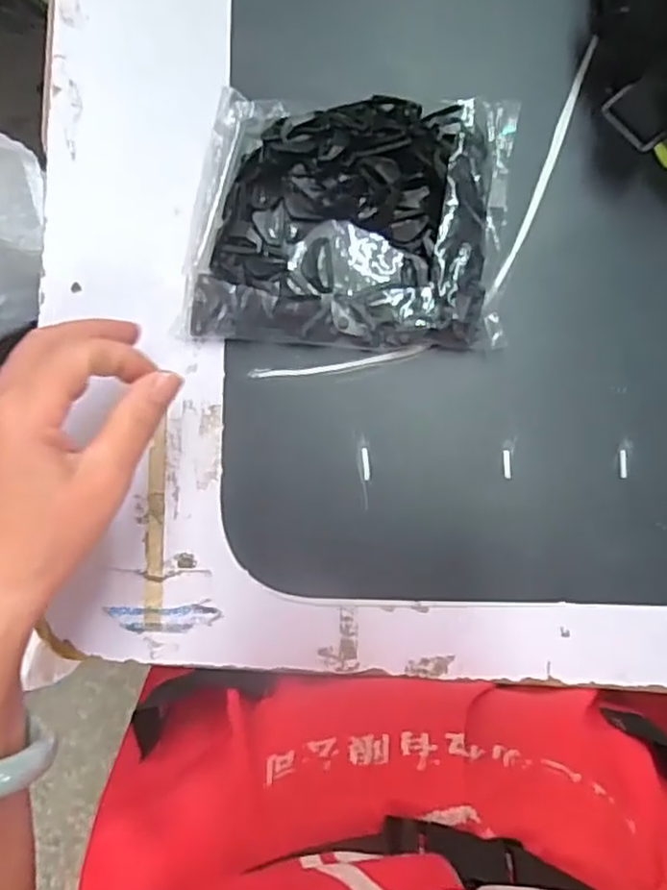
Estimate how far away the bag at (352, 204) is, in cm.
38.0
